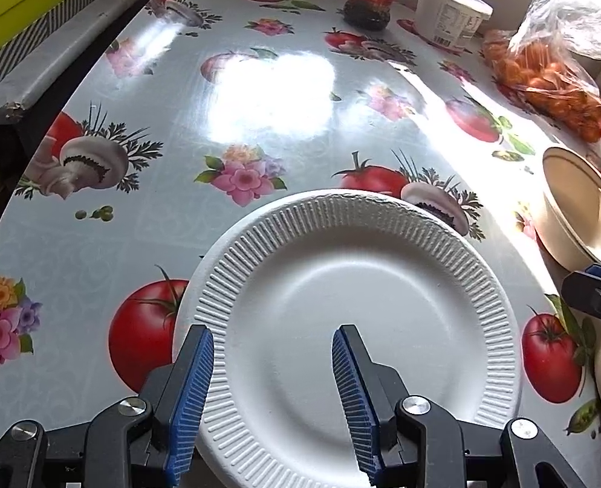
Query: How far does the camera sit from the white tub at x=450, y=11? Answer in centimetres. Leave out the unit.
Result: 41.8
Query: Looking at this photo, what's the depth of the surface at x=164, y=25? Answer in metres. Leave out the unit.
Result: 0.338
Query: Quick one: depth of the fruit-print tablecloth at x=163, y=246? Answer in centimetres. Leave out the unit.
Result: 20.3
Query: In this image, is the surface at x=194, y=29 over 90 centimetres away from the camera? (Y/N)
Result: N
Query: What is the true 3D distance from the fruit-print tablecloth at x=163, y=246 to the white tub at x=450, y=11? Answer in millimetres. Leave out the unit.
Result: 489
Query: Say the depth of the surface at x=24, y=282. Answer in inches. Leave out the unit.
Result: 6.7
